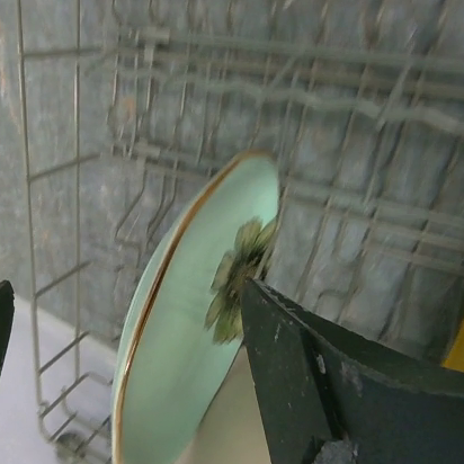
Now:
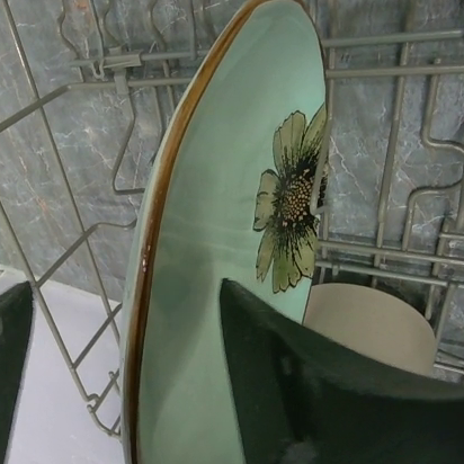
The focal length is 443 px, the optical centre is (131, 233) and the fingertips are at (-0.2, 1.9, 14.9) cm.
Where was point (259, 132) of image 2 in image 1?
[228, 226]
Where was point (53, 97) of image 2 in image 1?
[88, 158]
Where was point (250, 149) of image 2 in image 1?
[220, 236]
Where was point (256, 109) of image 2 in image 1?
[231, 212]
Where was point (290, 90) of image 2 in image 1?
[253, 205]
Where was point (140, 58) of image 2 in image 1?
[160, 152]
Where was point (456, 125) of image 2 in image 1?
[353, 255]
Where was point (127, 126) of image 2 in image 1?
[135, 195]
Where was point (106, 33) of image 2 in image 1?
[142, 128]
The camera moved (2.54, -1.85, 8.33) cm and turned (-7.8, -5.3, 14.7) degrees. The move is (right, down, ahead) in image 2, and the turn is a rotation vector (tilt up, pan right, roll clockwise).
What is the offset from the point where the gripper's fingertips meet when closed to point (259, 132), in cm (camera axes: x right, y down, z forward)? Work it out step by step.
Match in image 1: (228, 226)
Lens distortion: small
Without the rotation = (228, 226) rotated by (7.8, 5.3, -14.7) degrees = (260, 134)
Disparity in y = 134 - 132 = 2 px, too small to triangulate
Depth by eye ≈ 14.1 cm
Right of the camera = (x - centre x) * depth / focal length = (259 - 131) * 14.1 / 443 = 4.1 cm
Down from the camera = (y - centre y) * depth / focal length = (132 - 233) * 14.1 / 443 = -3.2 cm
From the fingertips = (right, down, depth) - fingertips = (4.1, -3.2, 14.1) - (-0.2, 1.9, 14.9) = (4.3, -5.1, -0.8) cm
Is that point where the fingertips would close? no
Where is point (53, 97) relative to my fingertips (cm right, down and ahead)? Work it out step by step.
Match in image 1: (88, 158)
Lens distortion: small
Without the rotation = (88, 158) rotated by (7.8, 5.3, -14.7) degrees = (102, 104)
Disparity in x = 102 - 53 = 49 px
Pixels from centre = 102 - 131 = -29 px
Depth = (focal length * move right - pixels from centre * move ahead) / disparity = (443 * 2.54 - (-29) * 8.33) / 49 = (1125.22 - (-241.57)) / 49 = 1366.79 / 49 = 27.9 cm
Right of the camera = (x - centre x) * depth / focal length = (53 - 131) * 27.9 / 443 = -4.9 cm
Down from the camera = (y - centre y) * depth / focal length = (97 - 233) * 27.9 / 443 = -8.6 cm
From the fingertips = (right, down, depth) - fingertips = (-4.9, -8.6, 27.9) - (-0.2, 1.9, 14.9) = (-4.7, -10.5, 13.0) cm
Is that point where the fingertips would close? no
